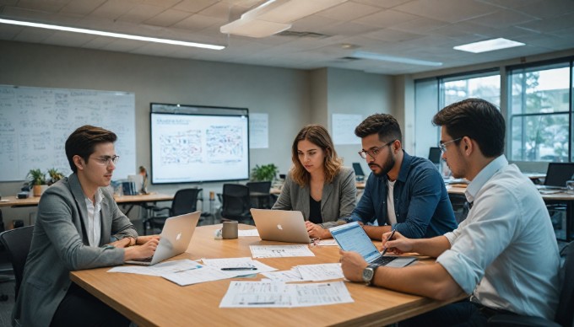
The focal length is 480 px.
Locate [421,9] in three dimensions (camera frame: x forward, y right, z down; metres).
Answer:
(5.18, 1.44, -1.65)

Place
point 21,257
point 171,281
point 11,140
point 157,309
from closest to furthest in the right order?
point 157,309 < point 171,281 < point 21,257 < point 11,140

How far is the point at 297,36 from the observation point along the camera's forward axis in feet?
20.8

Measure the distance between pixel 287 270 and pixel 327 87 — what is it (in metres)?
7.30

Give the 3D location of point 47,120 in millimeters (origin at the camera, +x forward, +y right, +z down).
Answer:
(6738, -3329, -593)

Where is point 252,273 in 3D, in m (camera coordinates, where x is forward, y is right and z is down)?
(1.97, -0.14, 0.45)

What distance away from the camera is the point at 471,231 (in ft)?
5.29

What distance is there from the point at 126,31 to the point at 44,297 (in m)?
4.42

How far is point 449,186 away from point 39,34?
5.60 meters

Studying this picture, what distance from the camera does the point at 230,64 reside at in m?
8.41

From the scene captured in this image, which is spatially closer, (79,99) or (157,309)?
(157,309)

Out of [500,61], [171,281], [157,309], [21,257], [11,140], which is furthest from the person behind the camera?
[500,61]

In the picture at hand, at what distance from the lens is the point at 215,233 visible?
116 inches

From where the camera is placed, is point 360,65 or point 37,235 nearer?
point 37,235

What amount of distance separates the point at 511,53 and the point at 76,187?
7.45 m

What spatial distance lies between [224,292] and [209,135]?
21.5 ft

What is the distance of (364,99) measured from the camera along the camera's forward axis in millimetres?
9656

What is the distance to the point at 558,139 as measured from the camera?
805 centimetres

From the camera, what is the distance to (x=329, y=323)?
1.40m

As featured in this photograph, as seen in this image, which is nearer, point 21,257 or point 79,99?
point 21,257

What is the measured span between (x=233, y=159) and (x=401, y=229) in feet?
20.2

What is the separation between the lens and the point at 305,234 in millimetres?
2596

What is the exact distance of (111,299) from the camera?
66.9 inches
